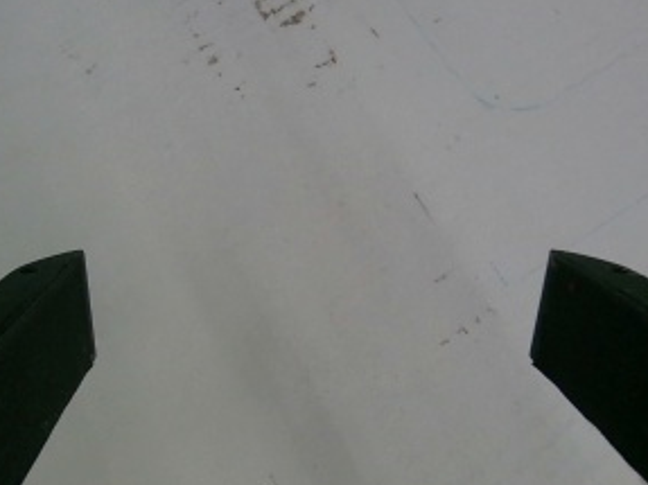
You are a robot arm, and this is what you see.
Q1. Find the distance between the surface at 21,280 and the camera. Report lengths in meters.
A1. 0.078

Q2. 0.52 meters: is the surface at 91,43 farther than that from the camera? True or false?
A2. false

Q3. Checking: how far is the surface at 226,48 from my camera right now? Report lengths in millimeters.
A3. 272

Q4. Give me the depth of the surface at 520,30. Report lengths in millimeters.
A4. 302

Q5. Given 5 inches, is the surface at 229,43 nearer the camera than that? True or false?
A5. false

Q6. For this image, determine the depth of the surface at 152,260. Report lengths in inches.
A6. 9.3

